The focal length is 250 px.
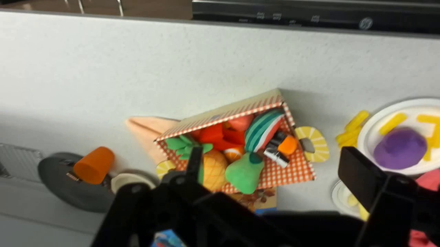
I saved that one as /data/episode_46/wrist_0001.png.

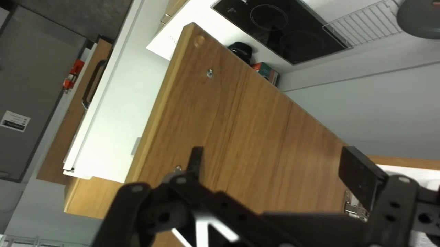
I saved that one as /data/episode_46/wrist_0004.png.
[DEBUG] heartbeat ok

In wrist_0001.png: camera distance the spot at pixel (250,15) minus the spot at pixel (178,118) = -10.8 cm
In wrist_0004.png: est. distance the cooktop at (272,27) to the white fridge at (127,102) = 105.3 cm
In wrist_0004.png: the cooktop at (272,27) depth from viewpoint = 104.0 cm
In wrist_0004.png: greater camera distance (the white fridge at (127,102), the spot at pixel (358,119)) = the white fridge at (127,102)
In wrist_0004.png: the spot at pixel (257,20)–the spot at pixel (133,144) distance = 110.6 cm
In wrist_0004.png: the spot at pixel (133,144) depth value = 165.1 cm
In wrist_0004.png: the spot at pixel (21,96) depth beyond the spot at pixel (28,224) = 57.2 cm
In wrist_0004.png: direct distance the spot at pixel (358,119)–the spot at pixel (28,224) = 431.4 cm
